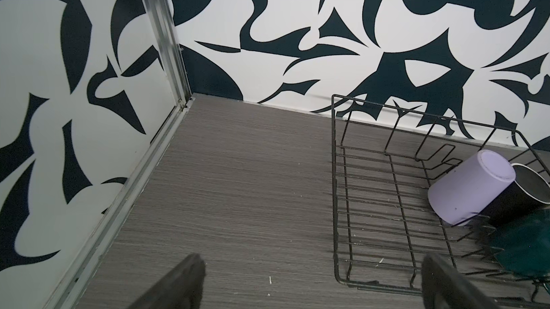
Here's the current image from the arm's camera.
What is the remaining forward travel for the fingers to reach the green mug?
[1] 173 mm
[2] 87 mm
1
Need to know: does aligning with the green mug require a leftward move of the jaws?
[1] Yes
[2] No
2
